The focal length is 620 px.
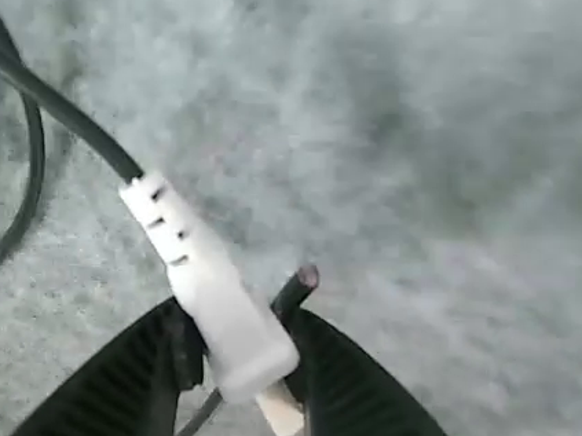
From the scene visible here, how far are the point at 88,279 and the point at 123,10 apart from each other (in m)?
0.080

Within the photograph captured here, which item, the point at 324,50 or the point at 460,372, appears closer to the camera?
the point at 324,50

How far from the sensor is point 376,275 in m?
0.166

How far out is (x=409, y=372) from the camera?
0.184 meters

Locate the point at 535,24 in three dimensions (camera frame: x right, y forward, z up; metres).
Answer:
(0.050, 0.127, 0.039)

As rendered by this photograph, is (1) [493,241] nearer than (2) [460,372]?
Yes

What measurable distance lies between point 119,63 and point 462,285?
0.336 ft

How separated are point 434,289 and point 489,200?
0.030 metres

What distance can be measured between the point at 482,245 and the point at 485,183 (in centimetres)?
1.8

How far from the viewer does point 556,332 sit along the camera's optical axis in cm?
17.0

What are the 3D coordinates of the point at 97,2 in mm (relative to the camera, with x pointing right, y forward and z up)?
(-42, 133, 46)

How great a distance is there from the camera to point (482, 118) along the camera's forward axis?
0.140 m

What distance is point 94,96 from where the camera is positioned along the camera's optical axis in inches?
5.73

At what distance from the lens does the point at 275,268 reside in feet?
0.551

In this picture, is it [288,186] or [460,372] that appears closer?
[288,186]

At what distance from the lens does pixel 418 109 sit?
0.140m

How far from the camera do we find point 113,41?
13.8cm

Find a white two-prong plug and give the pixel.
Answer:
[219, 296]
